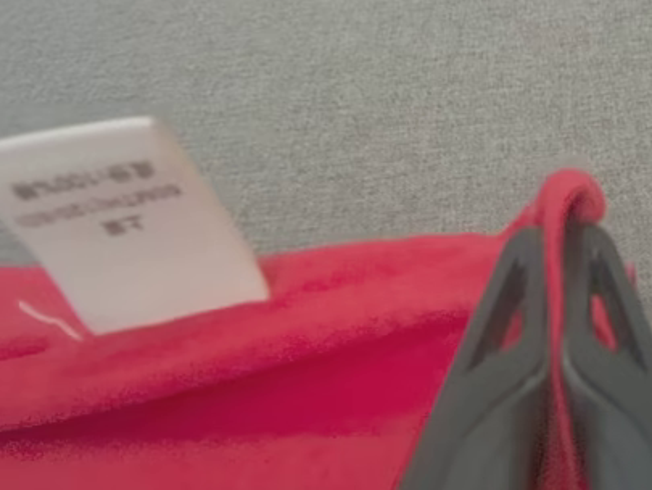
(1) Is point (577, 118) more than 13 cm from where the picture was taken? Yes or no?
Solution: Yes
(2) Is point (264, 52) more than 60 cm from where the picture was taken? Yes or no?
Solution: No
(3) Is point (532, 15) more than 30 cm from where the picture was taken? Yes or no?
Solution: No
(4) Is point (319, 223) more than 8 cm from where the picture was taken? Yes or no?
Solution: Yes
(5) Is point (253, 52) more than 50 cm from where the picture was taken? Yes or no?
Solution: No
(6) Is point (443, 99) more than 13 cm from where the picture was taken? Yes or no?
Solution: Yes
